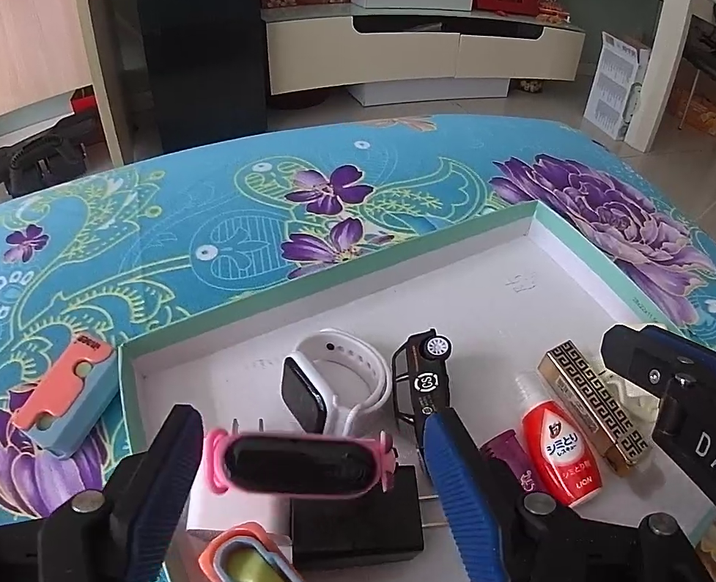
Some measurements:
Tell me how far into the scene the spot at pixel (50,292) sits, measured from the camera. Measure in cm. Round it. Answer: 26 cm.
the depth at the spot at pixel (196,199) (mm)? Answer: 328 mm.
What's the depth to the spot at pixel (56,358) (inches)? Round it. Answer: 9 in.
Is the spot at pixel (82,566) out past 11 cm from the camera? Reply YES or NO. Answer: NO.
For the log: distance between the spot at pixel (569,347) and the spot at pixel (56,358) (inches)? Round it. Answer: 12 in.
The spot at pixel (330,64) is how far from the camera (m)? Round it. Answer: 1.23 m.
